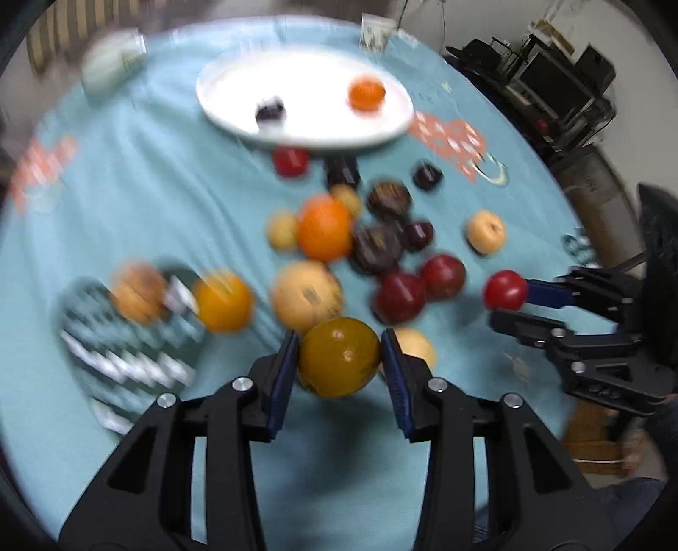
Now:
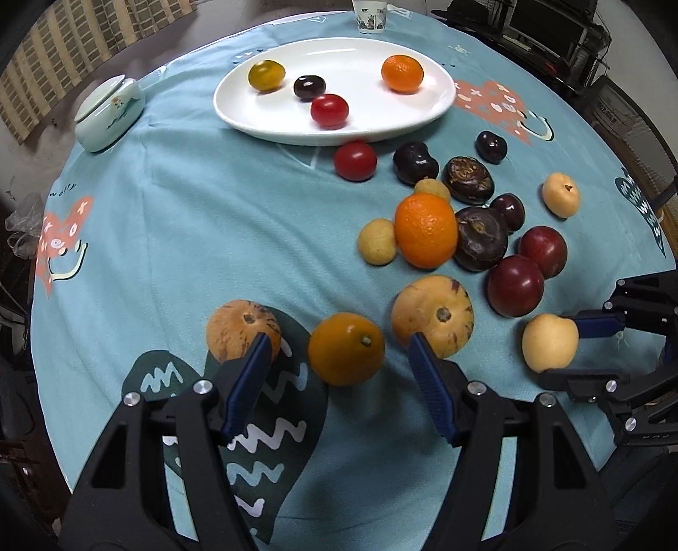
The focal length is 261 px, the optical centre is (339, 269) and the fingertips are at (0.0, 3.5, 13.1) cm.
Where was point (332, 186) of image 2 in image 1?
[265, 180]
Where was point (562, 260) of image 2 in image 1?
[457, 287]
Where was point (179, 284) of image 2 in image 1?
[124, 231]
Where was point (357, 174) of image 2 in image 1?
[289, 174]
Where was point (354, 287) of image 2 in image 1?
[253, 261]
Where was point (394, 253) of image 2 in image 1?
[294, 242]
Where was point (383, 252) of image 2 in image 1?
[283, 239]
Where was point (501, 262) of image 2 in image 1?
[390, 272]
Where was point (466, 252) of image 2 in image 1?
[358, 256]
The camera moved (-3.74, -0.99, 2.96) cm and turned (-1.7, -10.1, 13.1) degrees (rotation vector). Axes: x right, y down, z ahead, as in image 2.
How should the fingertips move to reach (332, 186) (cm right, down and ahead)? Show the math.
Match in image 1: (265, 180)
Lens distortion: too large to triangulate
Depth ≈ 18.8 cm
Right of the camera = (x − centre x) × depth / focal length = (332 − 339) × 18.8 / 261 = -0.5 cm
Down from the camera = (y − centre y) × depth / focal length = (186 − 269) × 18.8 / 261 = -6.0 cm
Offset = (right, down, depth) − fingertips = (-0.5, -6.0, 18.8) − (0.0, 3.5, 13.1) = (-0.5, -9.5, 5.7) cm
If I closed now, would that point be between the fingertips? no
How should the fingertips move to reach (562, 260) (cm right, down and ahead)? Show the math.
Match in image 1: (457, 287)
Lens distortion: too large to triangulate
Depth ≈ 13.1 cm
Right of the camera ≈ 15.5 cm
Down from the camera ≈ -0.6 cm
Offset = (right, down, depth) − fingertips = (15.5, -0.6, 13.1) − (0.0, 3.5, 13.1) = (15.5, -4.1, 0.0) cm
If I closed now, would that point be between the fingertips? no
